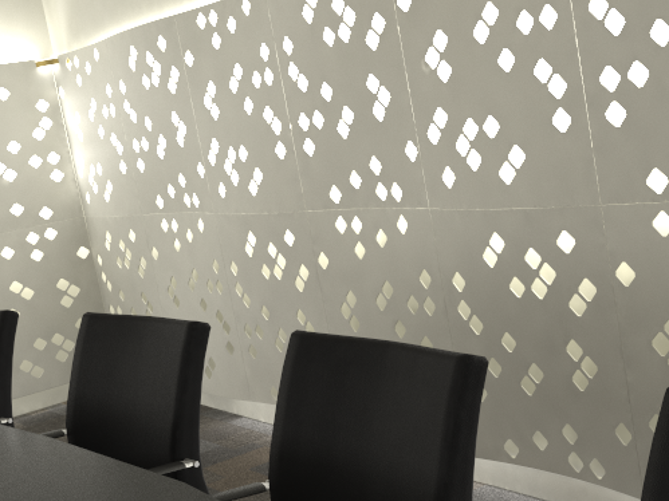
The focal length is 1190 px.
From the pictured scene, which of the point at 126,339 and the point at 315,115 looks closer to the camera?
the point at 126,339

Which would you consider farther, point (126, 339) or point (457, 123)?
point (457, 123)

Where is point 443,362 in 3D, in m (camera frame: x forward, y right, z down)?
(1.42, 0.13, 0.13)

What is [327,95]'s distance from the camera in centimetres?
334

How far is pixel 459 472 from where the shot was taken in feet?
4.48

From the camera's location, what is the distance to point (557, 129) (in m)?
2.49

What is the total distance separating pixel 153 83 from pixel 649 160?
7.22ft

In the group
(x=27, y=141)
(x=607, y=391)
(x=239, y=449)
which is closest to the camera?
(x=607, y=391)

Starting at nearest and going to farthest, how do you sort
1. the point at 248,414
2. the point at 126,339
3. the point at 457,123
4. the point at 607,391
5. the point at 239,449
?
the point at 126,339
the point at 607,391
the point at 457,123
the point at 239,449
the point at 248,414

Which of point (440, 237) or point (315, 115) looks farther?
point (315, 115)

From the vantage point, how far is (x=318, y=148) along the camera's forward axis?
10.9 feet

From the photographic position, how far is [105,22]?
14.8 ft

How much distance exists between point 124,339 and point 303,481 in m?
0.63

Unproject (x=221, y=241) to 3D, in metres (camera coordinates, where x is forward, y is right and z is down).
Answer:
(3.95, -0.37, -0.03)

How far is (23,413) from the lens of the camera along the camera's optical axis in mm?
4984

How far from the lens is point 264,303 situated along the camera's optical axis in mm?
3791

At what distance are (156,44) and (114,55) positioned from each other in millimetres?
377

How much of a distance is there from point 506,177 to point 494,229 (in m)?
0.14

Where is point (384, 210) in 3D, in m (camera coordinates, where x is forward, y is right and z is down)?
(3.15, 0.13, -0.10)

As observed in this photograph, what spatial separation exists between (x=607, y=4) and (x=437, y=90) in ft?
1.95

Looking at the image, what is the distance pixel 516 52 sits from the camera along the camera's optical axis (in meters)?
2.55

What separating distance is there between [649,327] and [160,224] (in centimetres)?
236

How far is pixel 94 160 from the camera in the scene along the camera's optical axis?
4707 millimetres
